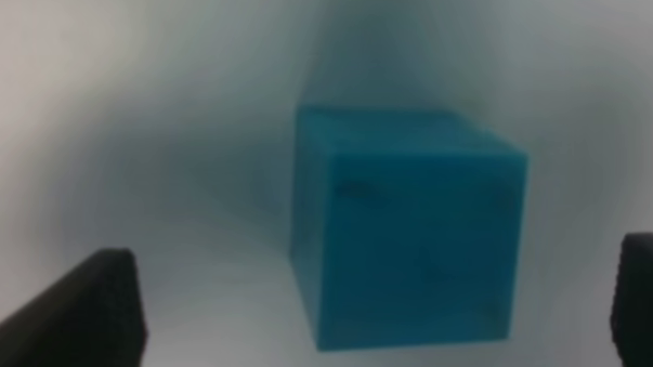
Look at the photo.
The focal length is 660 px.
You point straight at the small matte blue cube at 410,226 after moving 0.4 inches to the right and 0.2 inches up.
